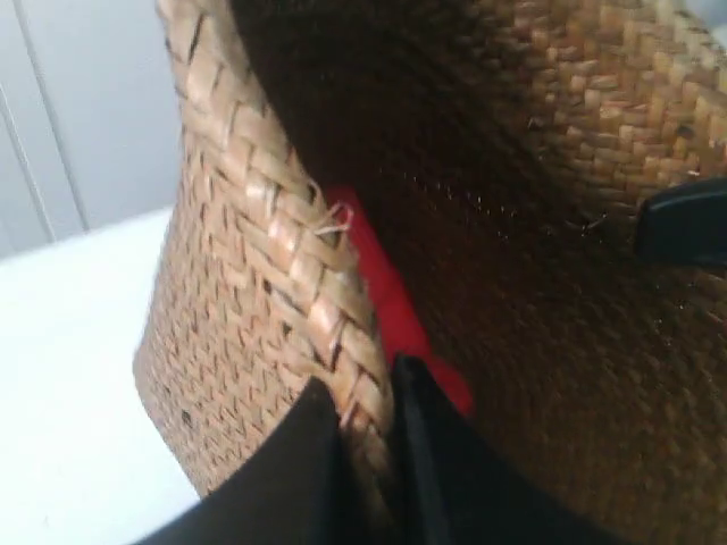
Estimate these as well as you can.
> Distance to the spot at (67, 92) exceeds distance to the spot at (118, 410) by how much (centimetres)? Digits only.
20.7
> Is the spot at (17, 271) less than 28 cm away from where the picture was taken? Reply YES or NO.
NO
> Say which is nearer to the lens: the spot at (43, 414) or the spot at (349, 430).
spot at (349, 430)
